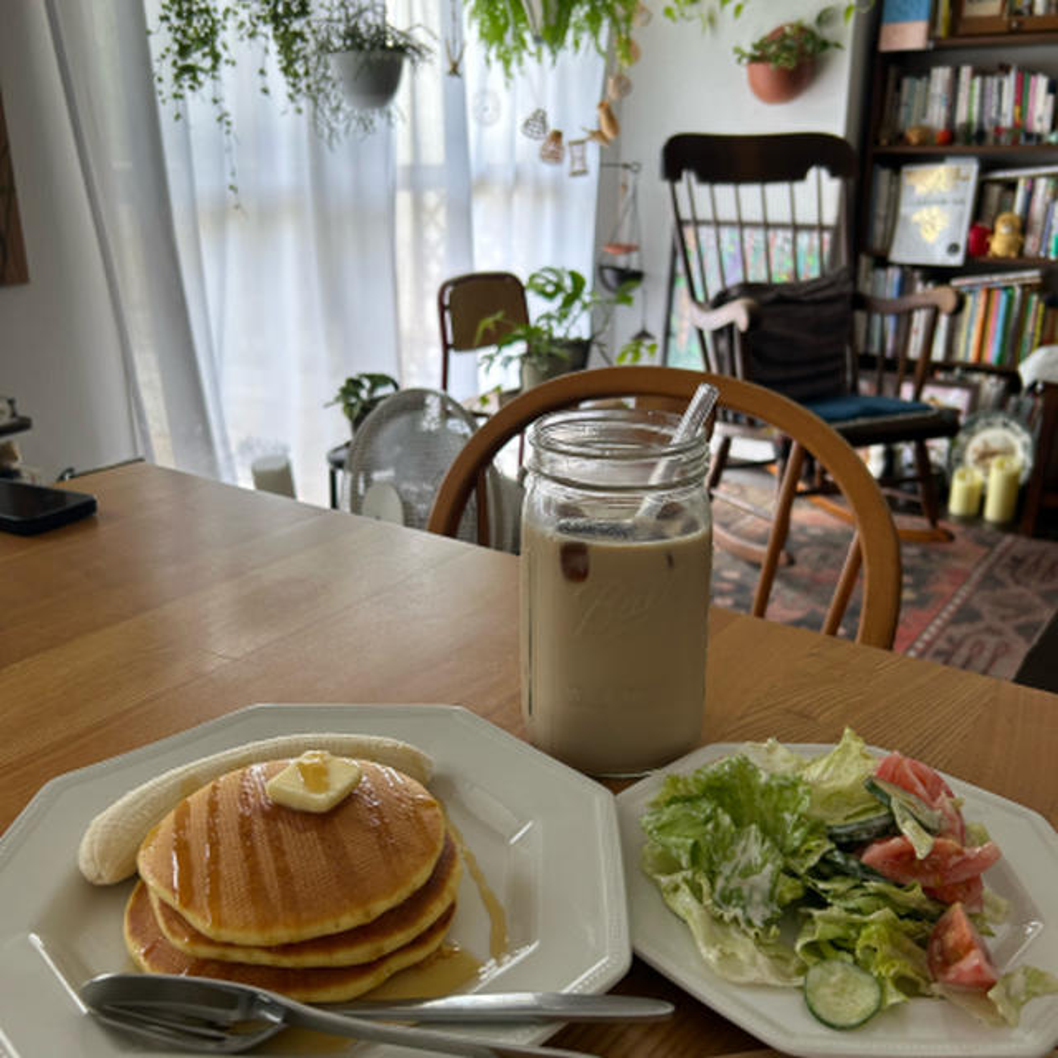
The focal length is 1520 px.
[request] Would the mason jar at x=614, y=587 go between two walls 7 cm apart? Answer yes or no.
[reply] No.
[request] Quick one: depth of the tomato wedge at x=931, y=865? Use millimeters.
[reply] 620 mm.
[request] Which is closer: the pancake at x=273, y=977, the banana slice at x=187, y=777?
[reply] The pancake.
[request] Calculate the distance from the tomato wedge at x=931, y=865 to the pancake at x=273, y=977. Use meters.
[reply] 0.27 m.
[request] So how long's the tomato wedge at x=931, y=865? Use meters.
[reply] 0.05 m.
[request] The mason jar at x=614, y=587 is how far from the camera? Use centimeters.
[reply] 71 cm.
